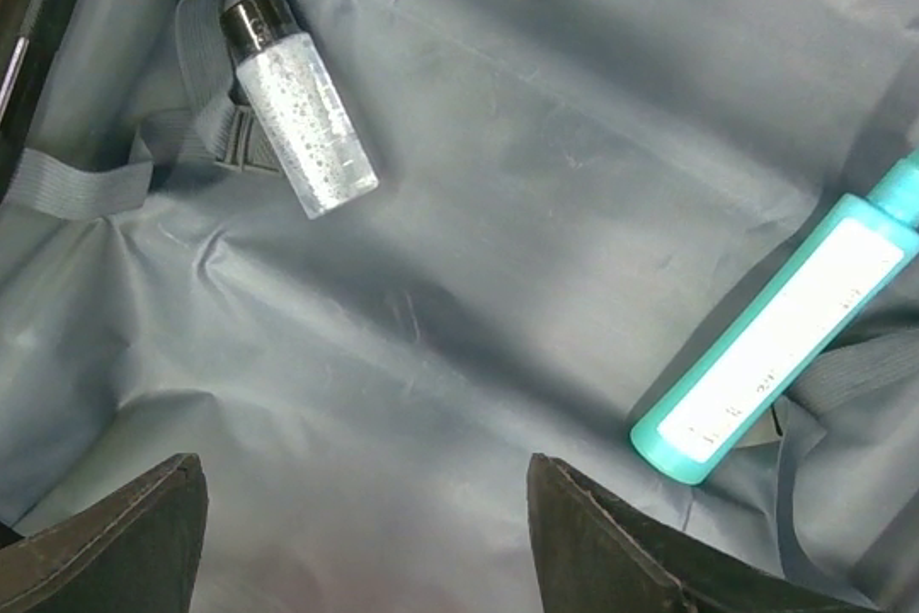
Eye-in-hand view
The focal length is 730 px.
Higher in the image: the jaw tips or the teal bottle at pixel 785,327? the teal bottle at pixel 785,327
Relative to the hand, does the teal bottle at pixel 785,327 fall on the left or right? right
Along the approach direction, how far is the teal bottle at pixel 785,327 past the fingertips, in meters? 0.120 m
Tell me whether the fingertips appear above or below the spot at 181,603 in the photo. above
